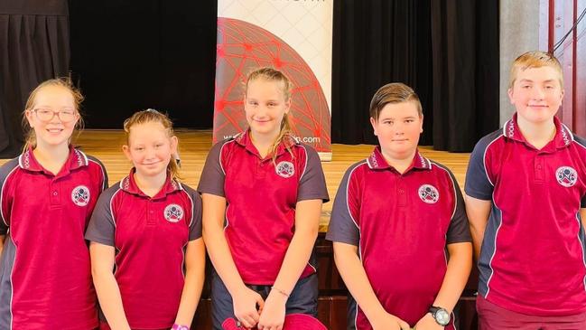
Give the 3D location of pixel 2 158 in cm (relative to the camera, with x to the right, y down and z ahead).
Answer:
(-155, -3, 355)

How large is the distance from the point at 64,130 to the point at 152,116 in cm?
24

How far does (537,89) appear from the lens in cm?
177

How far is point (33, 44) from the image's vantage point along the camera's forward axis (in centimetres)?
369

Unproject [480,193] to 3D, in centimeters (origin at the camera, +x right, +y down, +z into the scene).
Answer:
(53, 8, 187)

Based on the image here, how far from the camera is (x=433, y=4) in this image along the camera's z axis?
4297 millimetres

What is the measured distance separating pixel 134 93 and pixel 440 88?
2669 millimetres

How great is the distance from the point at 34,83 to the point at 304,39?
60.4 inches

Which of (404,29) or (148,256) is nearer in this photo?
(148,256)

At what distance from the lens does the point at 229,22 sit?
3332mm

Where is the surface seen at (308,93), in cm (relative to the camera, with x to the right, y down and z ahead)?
(8, -37, 340)

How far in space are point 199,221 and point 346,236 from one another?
43 cm

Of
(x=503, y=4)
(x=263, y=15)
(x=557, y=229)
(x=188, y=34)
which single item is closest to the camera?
(x=557, y=229)

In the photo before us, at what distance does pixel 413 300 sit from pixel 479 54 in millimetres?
2780

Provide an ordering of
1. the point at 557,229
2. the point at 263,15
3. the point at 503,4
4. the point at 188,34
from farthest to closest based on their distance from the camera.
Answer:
the point at 188,34, the point at 503,4, the point at 263,15, the point at 557,229

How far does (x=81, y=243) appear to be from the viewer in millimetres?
1862

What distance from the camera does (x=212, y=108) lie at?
566cm

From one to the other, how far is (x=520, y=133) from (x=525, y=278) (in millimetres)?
397

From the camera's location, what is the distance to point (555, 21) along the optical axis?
332 cm

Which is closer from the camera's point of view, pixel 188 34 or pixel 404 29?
pixel 404 29

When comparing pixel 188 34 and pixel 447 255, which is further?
pixel 188 34

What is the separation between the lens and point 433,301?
1.86 metres

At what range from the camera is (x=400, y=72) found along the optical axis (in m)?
4.64
